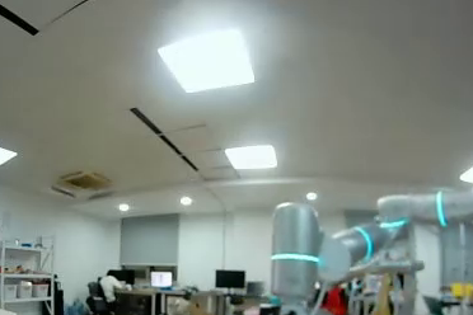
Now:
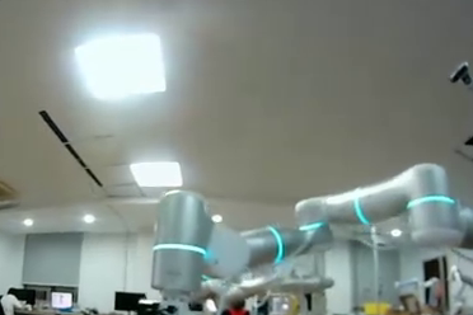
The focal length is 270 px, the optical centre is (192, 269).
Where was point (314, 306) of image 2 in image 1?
[406, 287]
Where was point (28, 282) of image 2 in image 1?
[126, 263]
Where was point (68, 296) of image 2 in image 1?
[167, 275]
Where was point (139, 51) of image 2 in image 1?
[223, 47]
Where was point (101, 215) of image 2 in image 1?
[197, 197]
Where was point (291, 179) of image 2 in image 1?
[380, 157]
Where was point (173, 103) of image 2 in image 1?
[263, 94]
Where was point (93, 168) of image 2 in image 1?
[188, 154]
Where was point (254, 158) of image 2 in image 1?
[344, 138]
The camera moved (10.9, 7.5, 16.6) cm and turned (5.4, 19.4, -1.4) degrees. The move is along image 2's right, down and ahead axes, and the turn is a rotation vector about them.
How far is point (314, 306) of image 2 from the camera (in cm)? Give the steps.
In image 1: (406, 287)
Lens distortion: too large to triangulate
Estimated depth ≈ 206.6 cm
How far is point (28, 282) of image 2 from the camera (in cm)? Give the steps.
In image 1: (126, 263)
Lens distortion: too large to triangulate
Estimated depth ≈ 485.1 cm
